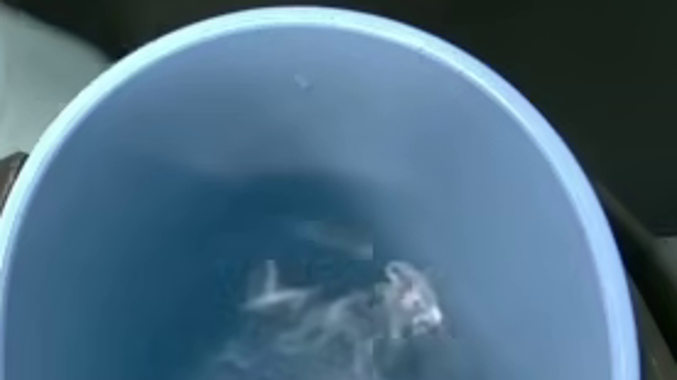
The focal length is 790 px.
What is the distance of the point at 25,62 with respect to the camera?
28.2cm

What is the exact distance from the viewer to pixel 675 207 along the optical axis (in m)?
0.290

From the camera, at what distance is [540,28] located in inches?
12.01

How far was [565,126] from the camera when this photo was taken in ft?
0.989

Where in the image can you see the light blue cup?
[302,315]

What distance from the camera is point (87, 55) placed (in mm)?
337
